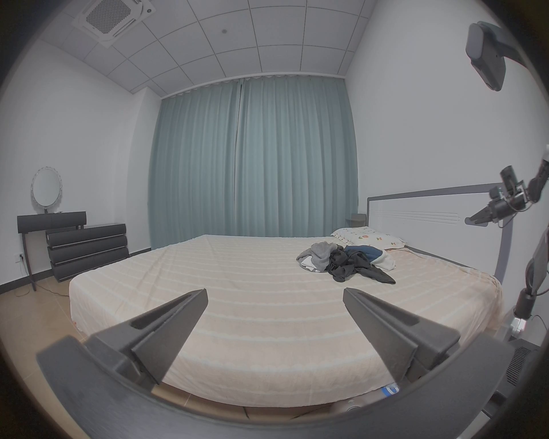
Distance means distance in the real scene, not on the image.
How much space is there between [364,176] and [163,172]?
3.017m

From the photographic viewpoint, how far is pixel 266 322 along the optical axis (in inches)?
14.28

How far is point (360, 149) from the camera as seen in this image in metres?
1.712

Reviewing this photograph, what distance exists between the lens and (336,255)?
0.733m

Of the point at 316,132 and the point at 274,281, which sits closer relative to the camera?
the point at 274,281

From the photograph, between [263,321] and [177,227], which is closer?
[263,321]

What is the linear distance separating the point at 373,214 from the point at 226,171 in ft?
6.340

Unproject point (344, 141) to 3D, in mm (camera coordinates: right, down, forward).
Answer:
(998, -1088, 1828)

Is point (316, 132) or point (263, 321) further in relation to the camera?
point (316, 132)

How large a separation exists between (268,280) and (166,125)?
3.023 m

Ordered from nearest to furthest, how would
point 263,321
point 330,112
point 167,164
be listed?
point 263,321 → point 330,112 → point 167,164

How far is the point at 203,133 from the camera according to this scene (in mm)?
1944

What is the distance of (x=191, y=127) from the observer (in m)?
1.955

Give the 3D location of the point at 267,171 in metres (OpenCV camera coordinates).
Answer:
(-0.080, -0.629, 1.915)

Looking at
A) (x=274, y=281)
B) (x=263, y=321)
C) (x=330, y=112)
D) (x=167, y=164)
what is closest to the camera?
(x=263, y=321)

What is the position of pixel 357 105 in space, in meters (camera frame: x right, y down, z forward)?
(1.161, -1.578, 1.570)

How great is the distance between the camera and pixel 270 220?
1.945 meters

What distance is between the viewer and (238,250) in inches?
42.35

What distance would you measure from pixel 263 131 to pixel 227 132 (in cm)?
52.6

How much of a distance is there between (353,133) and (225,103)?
199.3 cm

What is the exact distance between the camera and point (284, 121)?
1.860 m

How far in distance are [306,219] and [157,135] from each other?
2.930 metres

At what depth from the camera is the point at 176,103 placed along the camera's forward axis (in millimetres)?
1955
